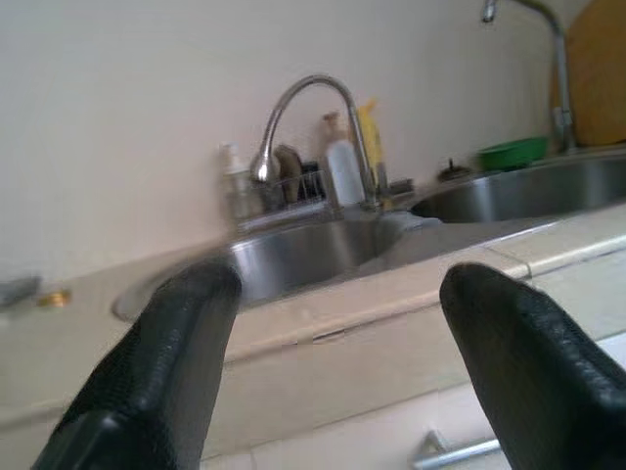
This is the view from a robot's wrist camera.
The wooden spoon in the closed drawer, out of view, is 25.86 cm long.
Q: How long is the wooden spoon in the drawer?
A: 25.86 cm
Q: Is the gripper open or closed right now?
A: The gripper is open, with a wide gap between its two fingers.
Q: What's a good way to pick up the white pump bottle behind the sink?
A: Grip its body, not the pump
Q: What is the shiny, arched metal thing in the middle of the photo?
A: It is a kitchen faucet with a curved neck.
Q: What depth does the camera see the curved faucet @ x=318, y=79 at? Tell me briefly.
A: About 691 millimetres from the camera.
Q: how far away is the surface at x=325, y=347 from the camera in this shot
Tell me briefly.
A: 285 millimetres or so.
